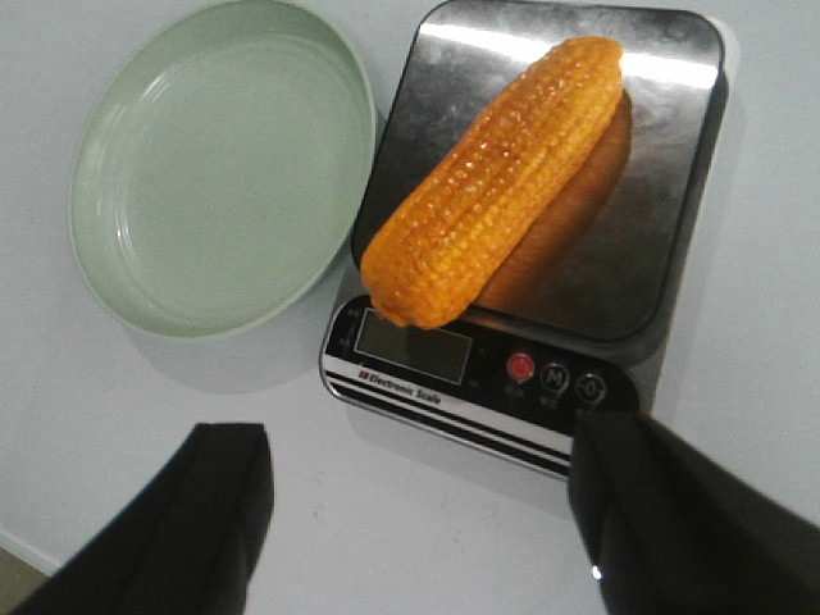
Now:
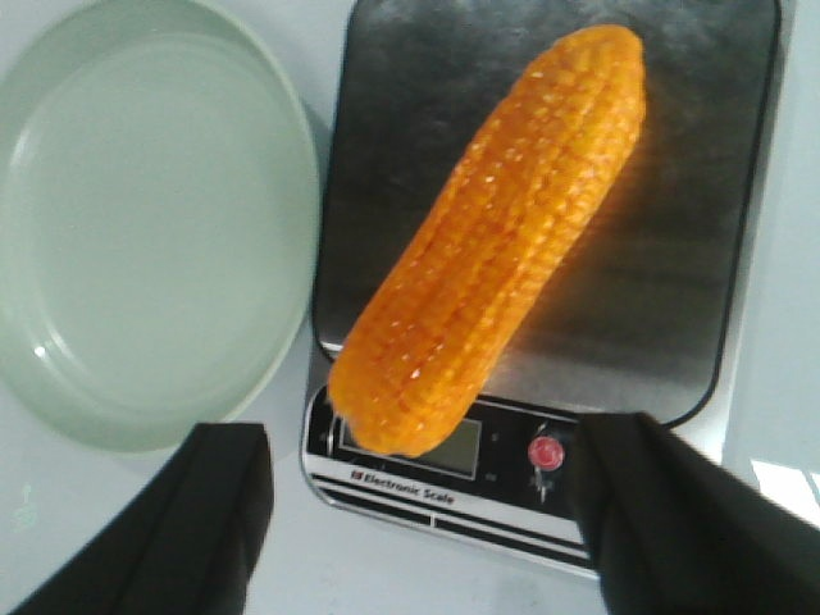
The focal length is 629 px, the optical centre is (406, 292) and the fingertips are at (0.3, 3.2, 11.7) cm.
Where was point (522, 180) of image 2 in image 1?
[527, 120]
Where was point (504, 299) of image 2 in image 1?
[505, 202]
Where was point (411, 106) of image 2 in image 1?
[454, 90]
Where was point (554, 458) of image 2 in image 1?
[526, 369]
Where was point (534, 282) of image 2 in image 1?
[528, 197]
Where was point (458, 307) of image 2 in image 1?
[470, 204]
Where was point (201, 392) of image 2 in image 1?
[243, 304]
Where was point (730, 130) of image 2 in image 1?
[684, 125]
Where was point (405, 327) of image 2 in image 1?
[429, 215]
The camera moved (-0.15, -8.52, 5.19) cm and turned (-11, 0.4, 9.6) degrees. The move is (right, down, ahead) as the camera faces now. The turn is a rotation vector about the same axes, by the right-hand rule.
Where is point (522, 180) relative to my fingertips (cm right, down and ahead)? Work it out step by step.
In image 1: (527, 120)
Lens distortion: small
With the camera's turn undone = (527, 120) rotated by (11, -0.4, -9.6) degrees = (488, -37)
Shift in y = -37 - 180 = -217 px
Pixels from centre = -37 - 292 = -329 px
Depth = (focal length × move down - pixels from centre × move ahead) / shift = (629 × (-8.52) - (-329) × 5.19) / (-217) = (-5359.08 - (-1707.51)) / (-217) = -3651.57 / (-217) = 16.8 cm
Right of the camera = (x - centre x) × depth / focal length = (522 - 406) × 16.8 / 629 = 3.1 cm
Down from the camera = (y - centre y) × depth / focal length = (180 - 292) × 16.8 / 629 = -3.0 cm
From the fingertips = (right, down, depth) - fingertips = (3.1, -3.0, 16.8) - (0.3, 3.2, 11.7) = (2.8, -6.2, 5.1) cm
Would the fingertips close on that exact spot? no
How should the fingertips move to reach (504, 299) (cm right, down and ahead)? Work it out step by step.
In image 1: (505, 202)
Lens distortion: small
With the camera's turn undone = (505, 202) rotated by (11, -0.4, -9.6) degrees = (478, 58)
Shift in y = 58 - 299 = -241 px
Pixels from centre = 58 - 292 = -234 px
Depth = (focal length × move down - pixels from centre × move ahead) / shift = (629 × (-8.52) - (-234) × 5.19) / (-241) = (-5359.08 - (-1214.46)) / (-241) = -4144.62 / (-241) = 17.2 cm
Right of the camera = (x - centre x) × depth / focal length = (504 - 406) × 17.2 / 629 = 2.7 cm
Down from the camera = (y - centre y) × depth / focal length = (299 - 292) × 17.2 / 629 = 0.2 cm
From the fingertips = (right, down, depth) - fingertips = (2.7, 0.2, 17.2) - (0.3, 3.2, 11.7) = (2.4, -3.0, 5.5) cm
Would the fingertips close on that exact spot? no
